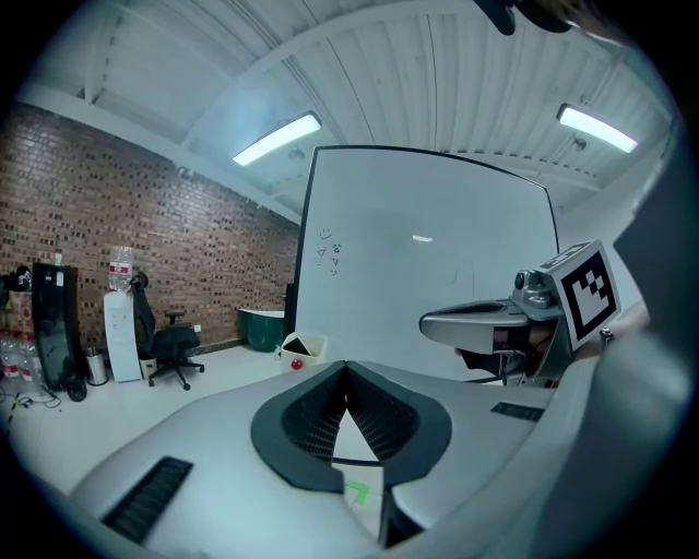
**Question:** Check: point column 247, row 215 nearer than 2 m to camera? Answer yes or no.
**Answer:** no

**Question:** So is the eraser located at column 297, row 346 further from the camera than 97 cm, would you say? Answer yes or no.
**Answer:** no

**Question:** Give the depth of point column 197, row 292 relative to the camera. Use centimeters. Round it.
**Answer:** 174 cm

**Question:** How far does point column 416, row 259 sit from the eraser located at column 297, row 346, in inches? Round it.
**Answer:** 18 in

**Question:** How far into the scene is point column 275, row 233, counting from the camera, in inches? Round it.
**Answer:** 122 in

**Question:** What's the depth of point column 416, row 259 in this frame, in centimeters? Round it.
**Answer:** 51 cm

